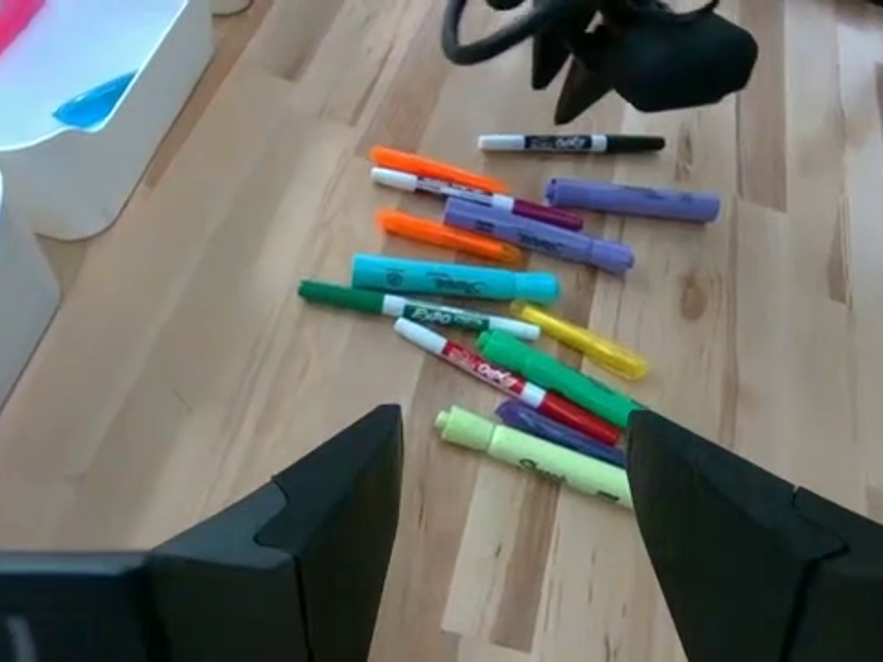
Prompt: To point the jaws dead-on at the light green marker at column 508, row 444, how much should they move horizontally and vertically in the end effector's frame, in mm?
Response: 8 mm to the right, then 100 mm down.

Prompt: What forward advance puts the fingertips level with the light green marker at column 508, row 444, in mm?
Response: 172 mm.

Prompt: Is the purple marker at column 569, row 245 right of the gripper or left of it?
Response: Right.

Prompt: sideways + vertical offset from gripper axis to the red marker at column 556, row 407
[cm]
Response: 3 cm to the right, then 9 cm down.

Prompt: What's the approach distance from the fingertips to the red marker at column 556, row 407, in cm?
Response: 20 cm.

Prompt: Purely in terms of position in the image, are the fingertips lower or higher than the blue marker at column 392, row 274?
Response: Lower.

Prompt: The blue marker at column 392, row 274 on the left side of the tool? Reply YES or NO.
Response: YES.

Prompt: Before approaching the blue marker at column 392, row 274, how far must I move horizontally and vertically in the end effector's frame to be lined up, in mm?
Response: 56 mm to the left, then 26 mm down.

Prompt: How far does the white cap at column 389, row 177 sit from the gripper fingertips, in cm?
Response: 29 cm.

